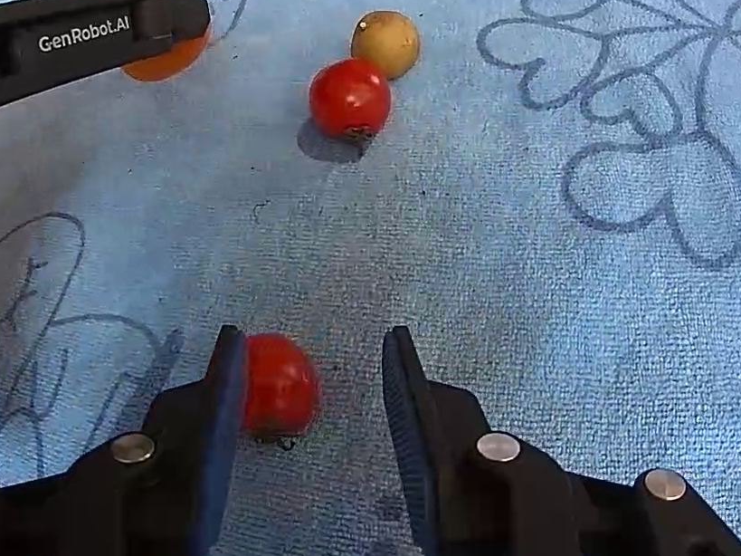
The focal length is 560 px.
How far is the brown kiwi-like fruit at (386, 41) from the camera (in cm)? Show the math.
Real size ≈ 2.5 cm
Edges: (357, 23), (417, 60)
Size in pixels = √((417 - 357)² + (60 - 23)²) = 70 px
Distance from the camera = focal length × real size / size in pixels = 560 × 2.5 / 70 = 20.0 cm
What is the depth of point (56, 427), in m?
0.153
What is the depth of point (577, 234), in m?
0.142
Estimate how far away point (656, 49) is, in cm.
16.9
